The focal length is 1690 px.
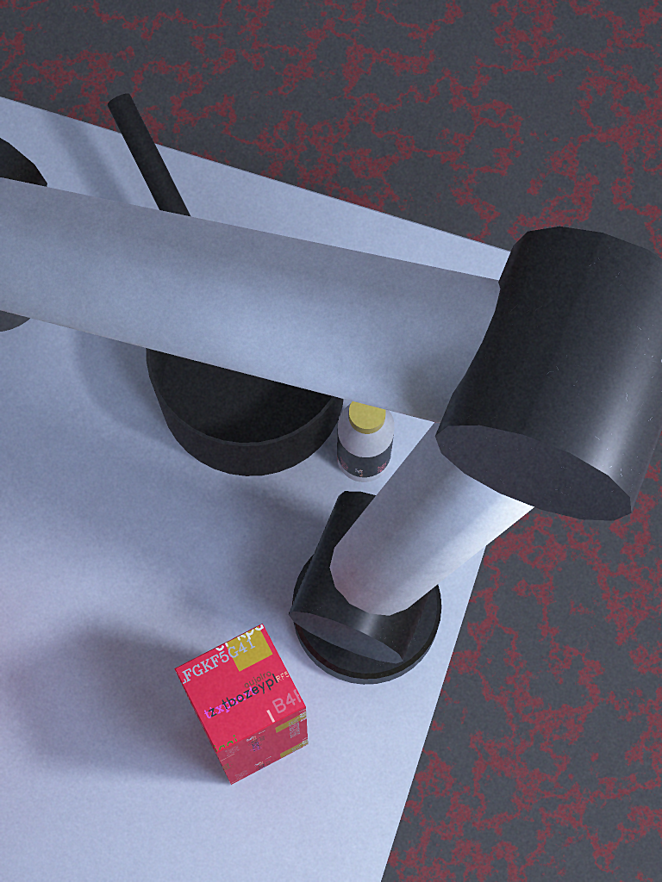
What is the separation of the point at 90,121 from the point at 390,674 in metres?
1.255

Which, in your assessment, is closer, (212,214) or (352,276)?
(352,276)

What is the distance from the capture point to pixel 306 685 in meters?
1.424

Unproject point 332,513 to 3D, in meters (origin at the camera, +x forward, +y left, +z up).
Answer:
(1.325, -0.001, -0.057)

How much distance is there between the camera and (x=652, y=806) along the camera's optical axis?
2.112 metres

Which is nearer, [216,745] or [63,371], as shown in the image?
[216,745]

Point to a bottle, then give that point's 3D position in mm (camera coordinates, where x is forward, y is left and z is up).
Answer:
(365,441), at (1386, -28, 0)

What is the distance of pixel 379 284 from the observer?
805mm

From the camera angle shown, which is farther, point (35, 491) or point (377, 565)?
point (35, 491)

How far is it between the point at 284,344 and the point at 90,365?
711 millimetres

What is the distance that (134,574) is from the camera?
4.763 feet

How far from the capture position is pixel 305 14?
245.4cm

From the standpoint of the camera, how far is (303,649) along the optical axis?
143.3 cm

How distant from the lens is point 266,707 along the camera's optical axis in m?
1.213

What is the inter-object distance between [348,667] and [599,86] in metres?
1.293

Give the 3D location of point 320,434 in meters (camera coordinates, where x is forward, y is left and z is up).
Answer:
(1.448, 0.009, 0.006)

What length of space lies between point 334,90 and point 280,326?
65.14 inches

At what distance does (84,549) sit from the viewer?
145.8 centimetres
